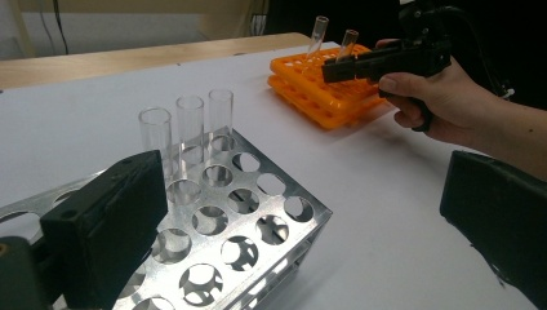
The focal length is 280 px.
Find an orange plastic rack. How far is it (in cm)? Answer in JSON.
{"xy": [334, 103], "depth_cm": 33.5}
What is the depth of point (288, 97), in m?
0.381
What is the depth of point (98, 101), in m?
0.308
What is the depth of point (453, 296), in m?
0.232
